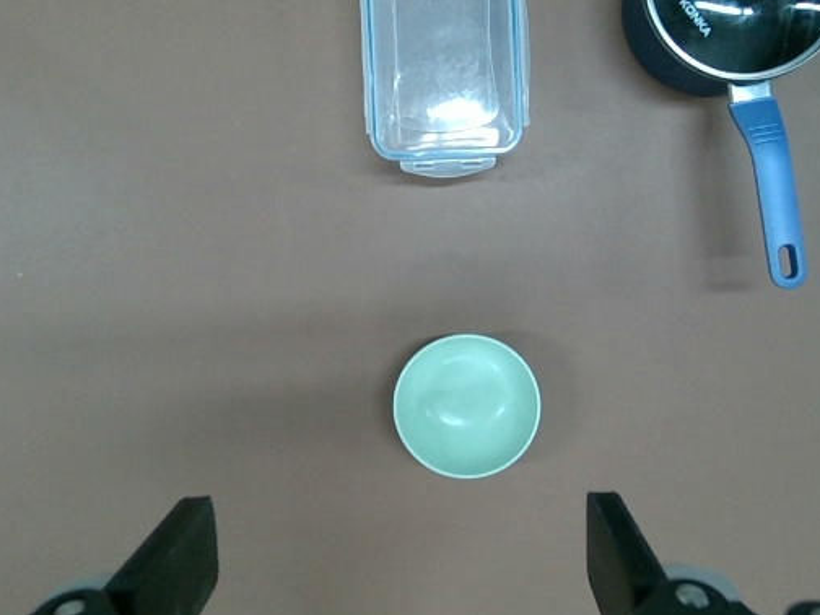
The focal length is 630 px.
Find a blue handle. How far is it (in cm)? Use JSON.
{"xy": [758, 119], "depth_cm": 52.6}
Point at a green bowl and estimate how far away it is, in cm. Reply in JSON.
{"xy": [466, 402], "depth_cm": 61.3}
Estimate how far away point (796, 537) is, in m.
0.62
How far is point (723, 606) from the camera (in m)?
0.10
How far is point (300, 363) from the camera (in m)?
0.62
